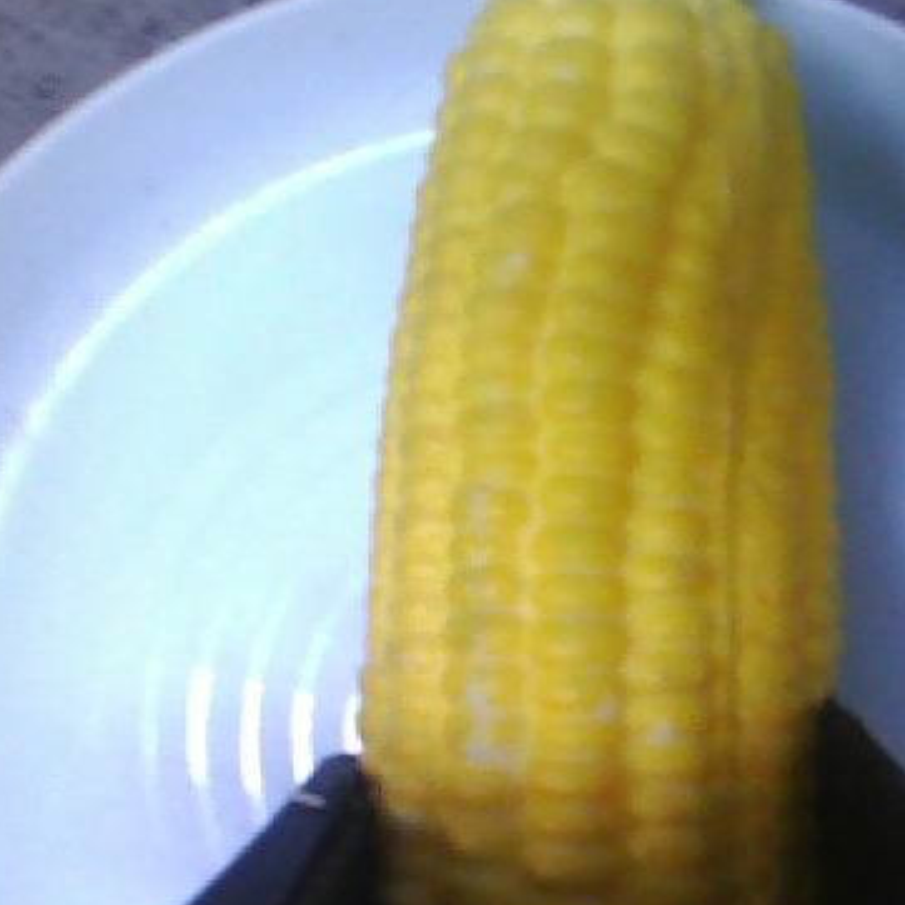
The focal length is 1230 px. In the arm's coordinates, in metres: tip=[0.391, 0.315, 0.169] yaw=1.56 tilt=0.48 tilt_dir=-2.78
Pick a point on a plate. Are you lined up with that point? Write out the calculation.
Plate: pixel (81, 485)
Where the gripper would land: (610, 844)
Gap right in the picture ~ -0.077 m
Gap up in the picture ~ 0.040 m
Picture right, in the arm's axes = (cos(yaw), sin(yaw)) = (cos(1.56), sin(1.56)) = (0.011, 1.000)
Picture up, in the arm's axes = (-sin(yaw), cos(yaw)) = (-1.000, 0.011)
Move = gap right * picture right + gap up * picture up = -0.077 * (0.011, 1.000) + 0.040 * (-1.000, 0.011) = (-0.041, -0.077) m
Target = tip + move = (0.391, 0.315) + (-0.041, -0.077) = (0.350, 0.238) m
Distance to move = sqrt((-0.041)**2 + (-0.077)**2) = 0.087 m
Lined up (within 0.02 m)? 0.087 >= 0.02, so no
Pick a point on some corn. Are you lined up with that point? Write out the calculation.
Corn: pixel (605, 582)
Where the gripper would land: (610, 844)
Gap right in the picture ~ 0.003 m
Gap up in the picture ~ 0.024 m
Picture right, in the arm's axes = (cos(yaw), sin(yaw)) = (cos(1.56), sin(1.56)) = (0.011, 1.000)
Picture up, in the arm's axes = (-sin(yaw), cos(yaw)) = (-1.000, 0.011)
Move = gap right * picture right + gap up * picture up = 0.003 * (0.011, 1.000) + 0.024 * (-1.000, 0.011) = (-0.024, 0.003) m
Target = tip + move = (0.391, 0.315) + (-0.024, 0.003) = (0.367, 0.318) m
Distance to move = sqrt((-0.024)**2 + 0.003**2) = 0.024 m
Lined up (within 0.02 m)? 0.024 >= 0.02, so no
